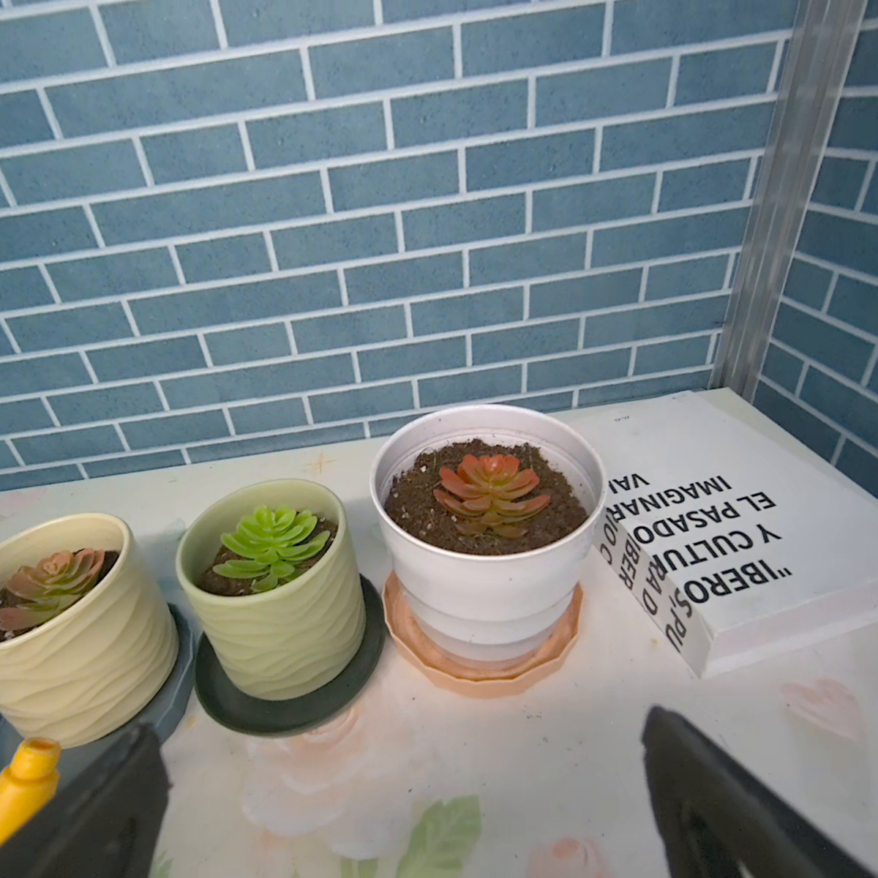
How far is it, along the gripper's heading, from the fingertips to the white book? Roughly is fine.
0.20 metres

how far do the fingers have to go forward to get to the succulent at column 480, row 492
Roughly is fine.
0.19 metres

Figure out whether the white book lies left or right of the hand.
Right

Check: the wide white pot at column 489, row 605 lies to the left of the end effector? Return a boolean.
False

Work out how far left or right the succulent at column 480, row 492 is from the claw. Roughly is fine.
Right by 0.05 metres

What is the depth gap between the gripper fingertips and the pale green pot at column 284, row 635, along the approach direction only? Roughly is fine.
0.15 metres

